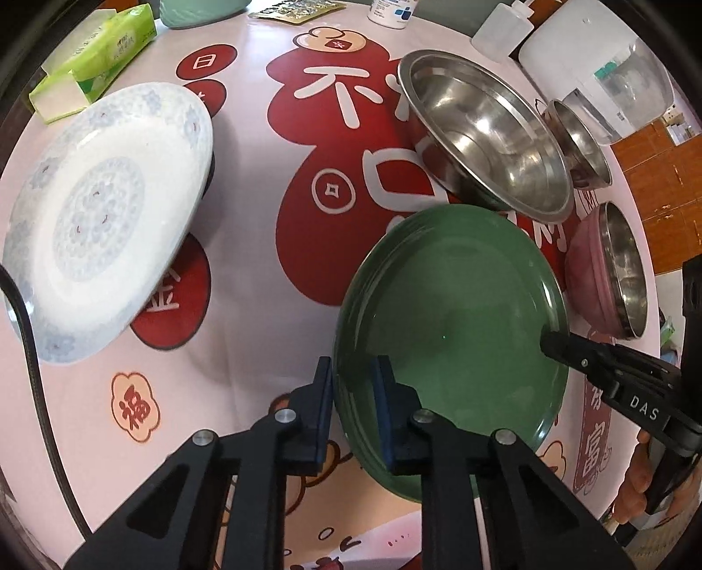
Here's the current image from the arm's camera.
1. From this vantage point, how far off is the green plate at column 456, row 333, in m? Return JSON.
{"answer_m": 0.144}
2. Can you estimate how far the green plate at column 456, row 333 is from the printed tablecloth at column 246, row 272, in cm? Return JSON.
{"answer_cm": 11.8}
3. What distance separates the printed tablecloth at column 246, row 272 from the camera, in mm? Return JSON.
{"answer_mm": 127}
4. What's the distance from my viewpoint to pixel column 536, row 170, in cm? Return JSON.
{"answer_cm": 15.7}
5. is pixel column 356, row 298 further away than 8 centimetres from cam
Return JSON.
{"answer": true}
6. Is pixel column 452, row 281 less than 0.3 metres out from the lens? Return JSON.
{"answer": true}
